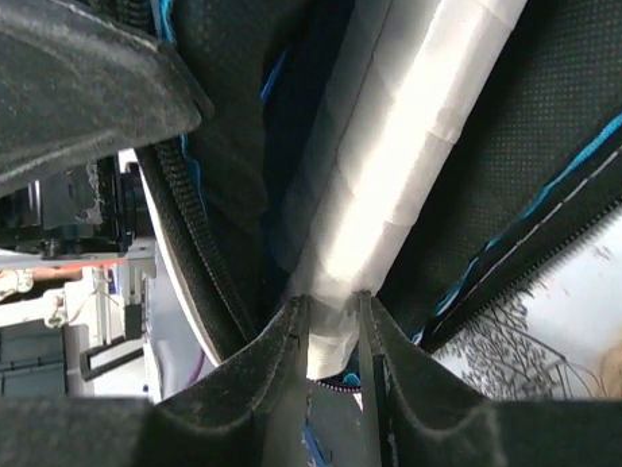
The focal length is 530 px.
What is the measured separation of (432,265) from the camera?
167 millimetres

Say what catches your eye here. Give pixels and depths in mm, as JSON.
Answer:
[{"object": "white-taped racket handle", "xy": [433, 85], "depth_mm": 113}]

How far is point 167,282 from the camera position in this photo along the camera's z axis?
2.234 ft

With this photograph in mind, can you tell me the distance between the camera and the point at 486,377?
0.154 meters

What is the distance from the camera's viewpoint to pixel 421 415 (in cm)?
6.9

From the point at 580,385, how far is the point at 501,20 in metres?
0.086

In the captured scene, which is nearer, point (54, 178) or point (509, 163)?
point (509, 163)

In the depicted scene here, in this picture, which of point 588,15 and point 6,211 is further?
point 6,211

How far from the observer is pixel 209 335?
14.5 centimetres

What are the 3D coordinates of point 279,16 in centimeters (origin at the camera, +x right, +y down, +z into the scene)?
(-0.5, -3.4, 8.5)

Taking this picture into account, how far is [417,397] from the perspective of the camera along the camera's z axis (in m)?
0.079

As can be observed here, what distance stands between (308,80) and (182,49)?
6.8cm

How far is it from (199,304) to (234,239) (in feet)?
0.065

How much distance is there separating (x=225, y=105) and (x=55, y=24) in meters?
0.027

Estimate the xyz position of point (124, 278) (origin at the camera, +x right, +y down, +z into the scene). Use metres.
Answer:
(-0.337, 0.082, 0.978)

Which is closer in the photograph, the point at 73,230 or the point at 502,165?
the point at 502,165

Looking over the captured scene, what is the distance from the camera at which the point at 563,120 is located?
0.395ft

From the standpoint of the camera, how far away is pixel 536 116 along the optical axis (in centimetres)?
12.6
